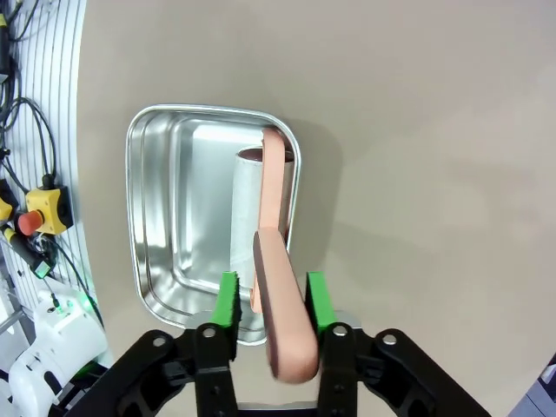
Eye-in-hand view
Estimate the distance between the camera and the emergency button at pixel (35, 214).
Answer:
roughly 17.1 inches
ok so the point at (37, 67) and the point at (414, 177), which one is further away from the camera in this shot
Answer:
the point at (37, 67)
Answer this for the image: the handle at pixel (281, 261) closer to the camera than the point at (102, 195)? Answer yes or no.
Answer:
yes
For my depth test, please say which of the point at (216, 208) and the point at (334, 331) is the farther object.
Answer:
the point at (216, 208)
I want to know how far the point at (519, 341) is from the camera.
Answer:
roughly 10.1 inches
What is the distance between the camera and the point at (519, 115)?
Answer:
roughly 7.6 inches
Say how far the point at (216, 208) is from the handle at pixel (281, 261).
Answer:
roughly 5.5 inches
